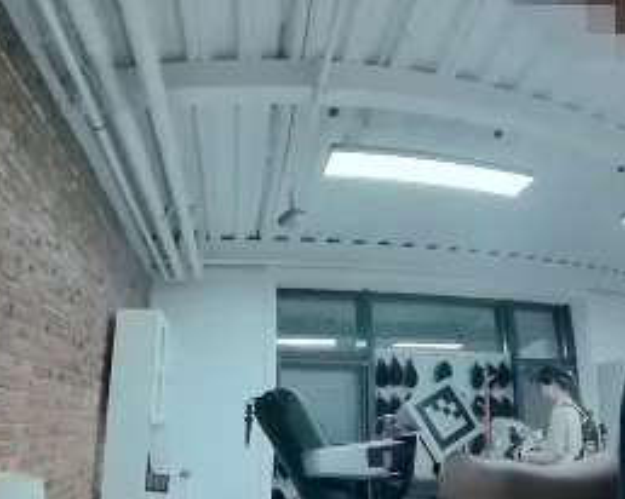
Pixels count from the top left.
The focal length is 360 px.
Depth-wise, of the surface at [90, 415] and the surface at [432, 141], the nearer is the surface at [90, 415].
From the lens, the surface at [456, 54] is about 1.94 m away.
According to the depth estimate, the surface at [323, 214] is 3.31 m from the camera.
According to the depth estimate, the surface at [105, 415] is 1.73 m from the camera.
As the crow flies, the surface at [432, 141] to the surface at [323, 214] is 1.09 m.
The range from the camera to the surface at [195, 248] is 2.67 m.
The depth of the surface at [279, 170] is 2.62 m.
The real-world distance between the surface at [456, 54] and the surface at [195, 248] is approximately 2.04 m.
